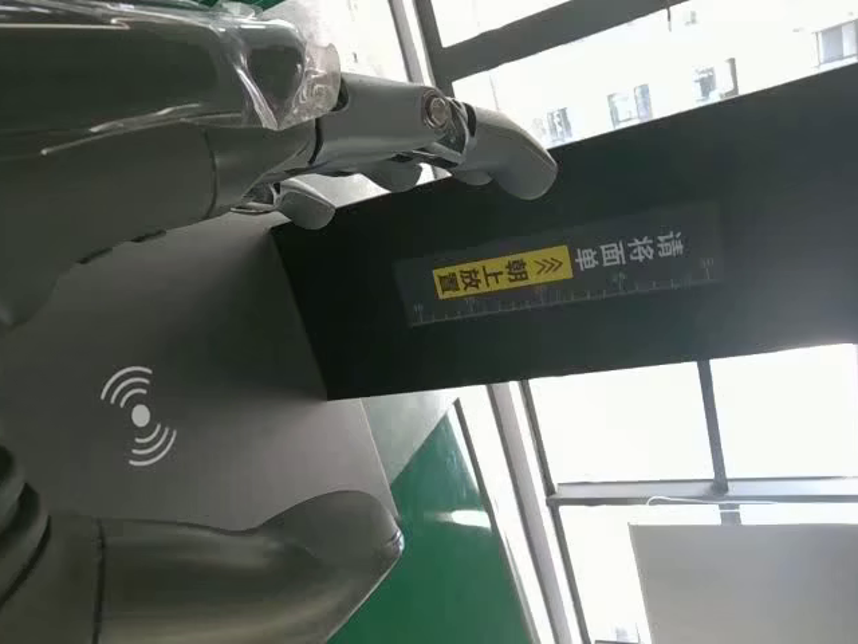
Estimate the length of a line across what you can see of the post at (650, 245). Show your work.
Real size ≈ 14.5 cm
Endpoints: (620, 131), (682, 361)
Size in pixels = √((682 - 620)² + (361 - 131)²) = 238 px
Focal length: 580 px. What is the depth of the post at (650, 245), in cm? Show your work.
Depth = focal length × real size / size in pixels = 580 × 14.5 / 238 = 35.3 cm
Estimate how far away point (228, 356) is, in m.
0.400
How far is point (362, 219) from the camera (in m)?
0.415
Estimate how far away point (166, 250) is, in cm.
37.1
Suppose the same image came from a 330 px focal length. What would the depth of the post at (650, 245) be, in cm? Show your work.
Depth = focal length × real size / size in pixels = 330 × 14.5 / 238 = 20.1 cm
